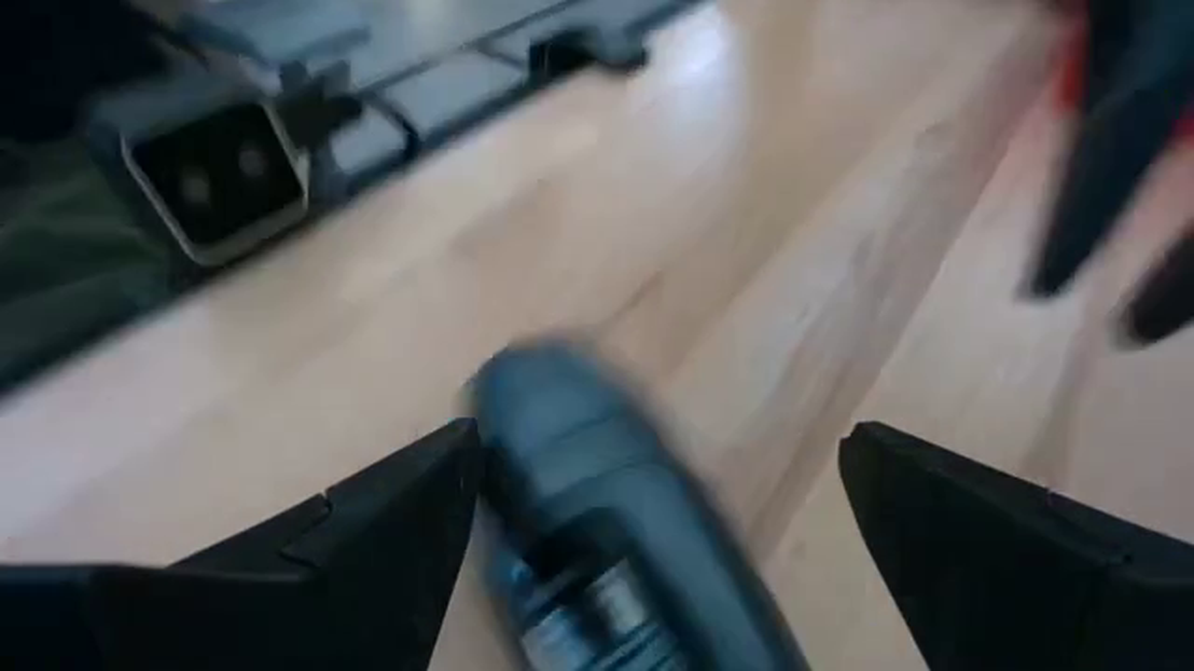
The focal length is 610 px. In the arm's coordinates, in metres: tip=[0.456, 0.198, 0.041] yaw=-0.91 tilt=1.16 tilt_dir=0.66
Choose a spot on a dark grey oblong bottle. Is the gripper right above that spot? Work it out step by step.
Dark grey oblong bottle: at (597, 532)
Where the gripper would land: (659, 444)
Error right in the picture ~ -0.011 m
Error up in the picture ~ -0.019 m
Picture right, in the arm's axes = (cos(yaw), sin(yaw)) = (cos(-0.91), sin(-0.91)) = (0.614, -0.790)
Picture up, in the arm's axes = (-sin(yaw), cos(yaw)) = (0.790, 0.614)
Move = error right * picture right + error up * picture up = -0.011 * (0.614, -0.790) + (-0.019) * (0.790, 0.614) = (-0.022, -0.003) m
Goal = tip + move = (0.456, 0.198) + (-0.022, -0.003) = (0.434, 0.195) m
Length of the move = sqrt((-0.022)**2 + (-0.003)**2) = 0.022 m
Lined up (within 0.02 m)? 0.022 >= 0.02, so no
